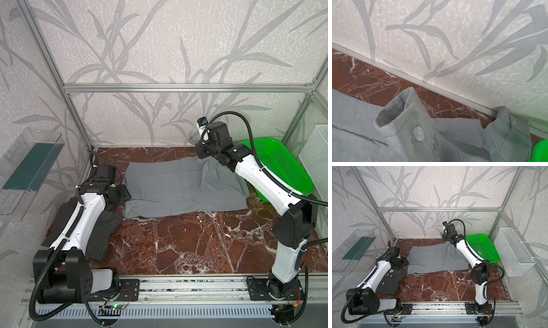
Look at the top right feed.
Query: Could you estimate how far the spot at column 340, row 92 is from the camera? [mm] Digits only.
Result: 382
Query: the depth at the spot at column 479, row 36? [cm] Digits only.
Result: 35.5
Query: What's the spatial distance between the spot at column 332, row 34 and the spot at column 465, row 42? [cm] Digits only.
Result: 46.2
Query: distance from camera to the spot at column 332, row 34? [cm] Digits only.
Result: 47.1
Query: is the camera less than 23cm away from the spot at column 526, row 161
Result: No
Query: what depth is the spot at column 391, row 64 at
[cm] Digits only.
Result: 49.3
